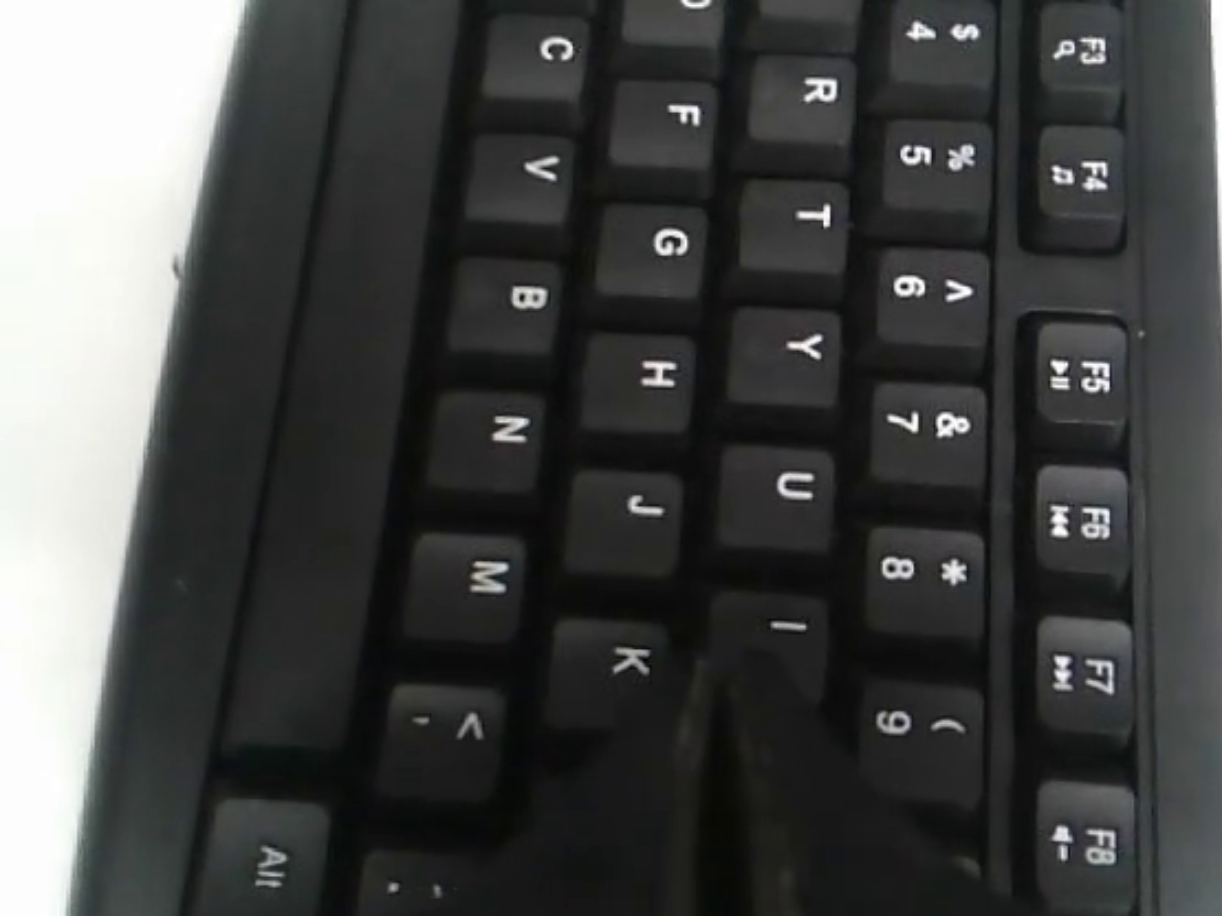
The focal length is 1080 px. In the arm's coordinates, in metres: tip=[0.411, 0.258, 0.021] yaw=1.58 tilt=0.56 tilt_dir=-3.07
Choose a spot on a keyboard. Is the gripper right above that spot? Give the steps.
Keyboard: at (624, 335)
Going straight down, the gripper lands at: (717, 782)
Error right in the picture: about -0.013 m
Error up in the picture: about 0.057 m
Picture right, in the arm's axes = (cos(yaw), sin(yaw)) = (cos(1.58), sin(1.58)) = (-0.009, 1.000)
Picture up, in the arm's axes = (-sin(yaw), cos(yaw)) = (-1.000, -0.009)
Move = error right * picture right + error up * picture up = -0.013 * (-0.009, 1.000) + 0.057 * (-1.000, -0.009) = (-0.057, -0.014) m
Goal = tip + move = (0.411, 0.258) + (-0.057, -0.014) = (0.354, 0.244) m
Length of the move = sqrt((-0.057)^2 + (-0.014)^2) = 0.059 m
Lined up (within 0.02 m)? 0.059 >= 0.02, so no
